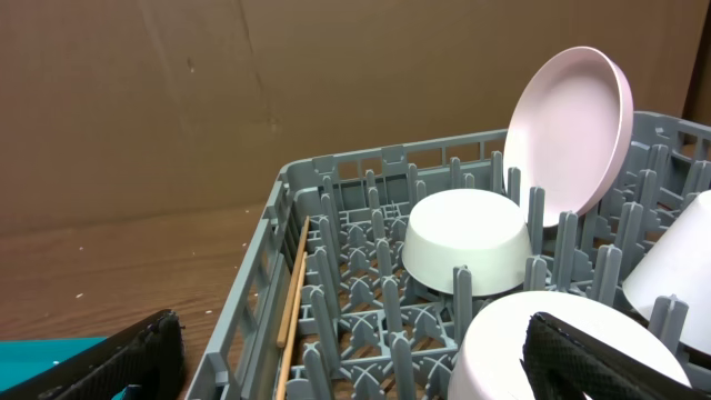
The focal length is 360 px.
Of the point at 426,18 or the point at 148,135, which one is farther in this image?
the point at 148,135

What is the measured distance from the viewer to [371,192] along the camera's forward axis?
0.404 m

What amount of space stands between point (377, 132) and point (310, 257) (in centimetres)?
27.2

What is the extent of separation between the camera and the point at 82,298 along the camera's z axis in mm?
462

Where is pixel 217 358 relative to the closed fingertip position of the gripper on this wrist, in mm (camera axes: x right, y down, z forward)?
(-79, 59, 115)

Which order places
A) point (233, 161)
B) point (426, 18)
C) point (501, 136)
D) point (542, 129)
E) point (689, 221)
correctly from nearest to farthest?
point (689, 221), point (542, 129), point (501, 136), point (426, 18), point (233, 161)

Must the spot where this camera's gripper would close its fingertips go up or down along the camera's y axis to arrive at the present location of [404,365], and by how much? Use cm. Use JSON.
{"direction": "down", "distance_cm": 6.3}

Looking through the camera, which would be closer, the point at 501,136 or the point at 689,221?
the point at 689,221

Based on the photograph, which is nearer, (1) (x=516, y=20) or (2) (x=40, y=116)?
(1) (x=516, y=20)

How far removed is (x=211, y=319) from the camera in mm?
388

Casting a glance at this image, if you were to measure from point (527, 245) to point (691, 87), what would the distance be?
52.7 cm

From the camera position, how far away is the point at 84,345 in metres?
0.363

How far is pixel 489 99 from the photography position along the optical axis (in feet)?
1.904

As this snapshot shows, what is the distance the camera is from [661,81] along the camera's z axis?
0.569 metres

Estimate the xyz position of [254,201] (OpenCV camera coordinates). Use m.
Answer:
(-0.179, 0.006, 0.662)

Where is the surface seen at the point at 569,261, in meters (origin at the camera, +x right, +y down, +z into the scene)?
(0.197, 0.057, 0.324)

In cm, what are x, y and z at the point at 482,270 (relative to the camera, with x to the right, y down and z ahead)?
(10.3, 5.7, 28.4)

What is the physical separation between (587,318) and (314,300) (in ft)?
0.555

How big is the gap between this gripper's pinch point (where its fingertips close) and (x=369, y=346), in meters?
0.237

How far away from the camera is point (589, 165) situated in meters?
0.354

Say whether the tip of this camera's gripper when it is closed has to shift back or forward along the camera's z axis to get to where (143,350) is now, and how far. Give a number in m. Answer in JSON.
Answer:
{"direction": "back", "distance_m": 0.017}

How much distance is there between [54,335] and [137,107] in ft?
1.164

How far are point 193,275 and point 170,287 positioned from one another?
3.1cm

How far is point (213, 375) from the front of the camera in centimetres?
20.9

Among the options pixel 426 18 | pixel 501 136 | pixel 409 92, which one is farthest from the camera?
pixel 409 92

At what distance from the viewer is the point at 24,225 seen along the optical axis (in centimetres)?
68.7

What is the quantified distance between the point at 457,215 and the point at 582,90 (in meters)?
0.205
